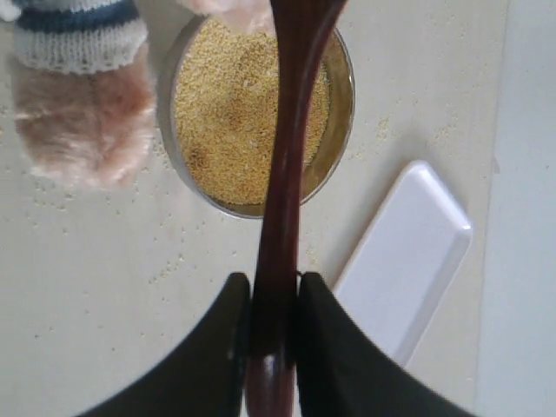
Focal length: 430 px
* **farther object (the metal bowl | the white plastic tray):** The white plastic tray.
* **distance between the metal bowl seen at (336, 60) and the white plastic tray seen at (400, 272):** 298 millimetres.
